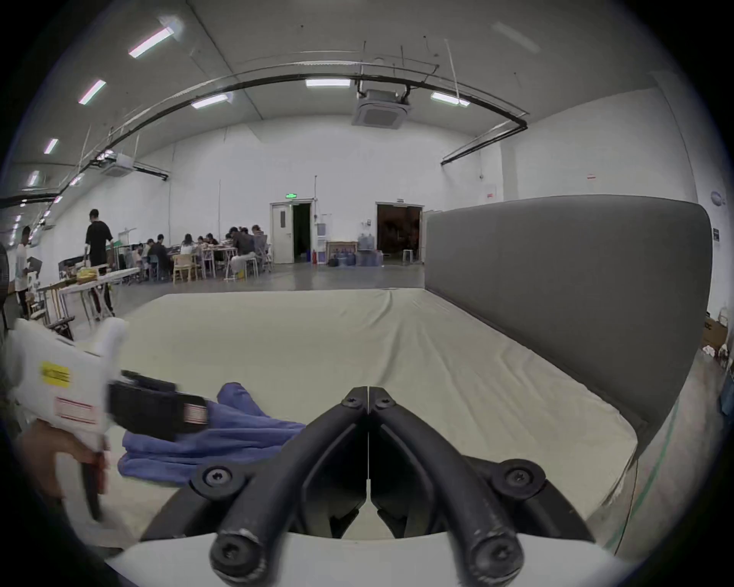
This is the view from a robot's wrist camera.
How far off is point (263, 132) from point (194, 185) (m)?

3.16 meters

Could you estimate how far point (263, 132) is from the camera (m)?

5.60 meters

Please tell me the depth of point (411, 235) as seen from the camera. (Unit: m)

7.69 meters

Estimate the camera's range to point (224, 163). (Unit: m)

5.66 meters

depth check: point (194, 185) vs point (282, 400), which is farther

Point (194, 185)

